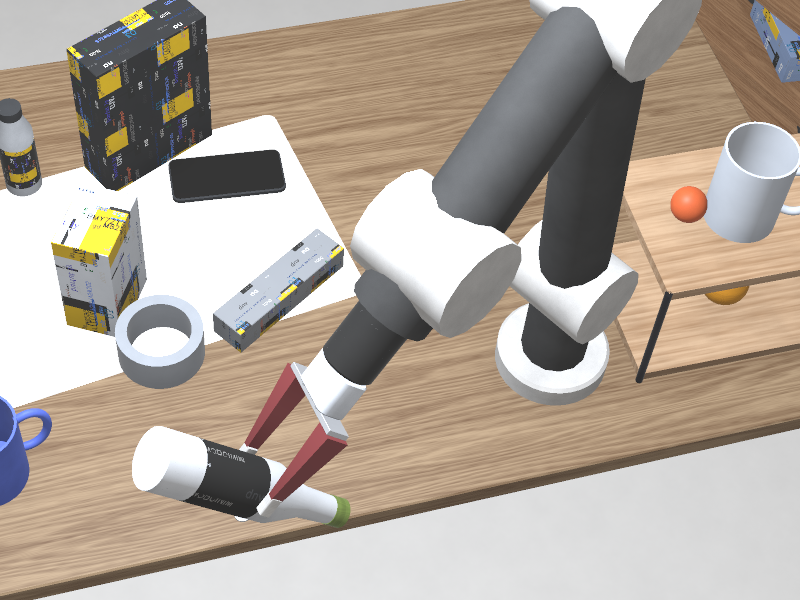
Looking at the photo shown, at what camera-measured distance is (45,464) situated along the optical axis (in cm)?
174.0

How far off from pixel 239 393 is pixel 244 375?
0.026 meters

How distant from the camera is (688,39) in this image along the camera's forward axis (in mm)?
2219

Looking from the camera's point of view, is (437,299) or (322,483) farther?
(322,483)

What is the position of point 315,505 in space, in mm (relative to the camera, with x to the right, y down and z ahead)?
(-82, 199, 1479)

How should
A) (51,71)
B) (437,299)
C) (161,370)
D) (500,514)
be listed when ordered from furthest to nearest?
(500,514)
(51,71)
(161,370)
(437,299)

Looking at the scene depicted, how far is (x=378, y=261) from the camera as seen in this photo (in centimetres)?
133.6

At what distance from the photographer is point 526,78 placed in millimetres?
1320

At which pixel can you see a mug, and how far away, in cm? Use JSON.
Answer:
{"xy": [17, 448], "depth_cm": 166.4}

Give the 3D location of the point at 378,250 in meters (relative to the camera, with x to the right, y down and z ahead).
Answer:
(-0.019, -0.043, 1.330)

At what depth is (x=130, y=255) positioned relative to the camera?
1.803m

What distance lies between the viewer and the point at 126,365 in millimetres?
1795

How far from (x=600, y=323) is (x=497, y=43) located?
61.3cm

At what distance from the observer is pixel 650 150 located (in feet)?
6.841

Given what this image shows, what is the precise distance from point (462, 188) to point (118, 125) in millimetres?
713

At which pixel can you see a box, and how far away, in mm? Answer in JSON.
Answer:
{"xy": [99, 258], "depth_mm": 1723}

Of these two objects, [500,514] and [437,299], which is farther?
[500,514]

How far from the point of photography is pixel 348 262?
76.31 inches

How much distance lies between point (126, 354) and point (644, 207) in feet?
2.067
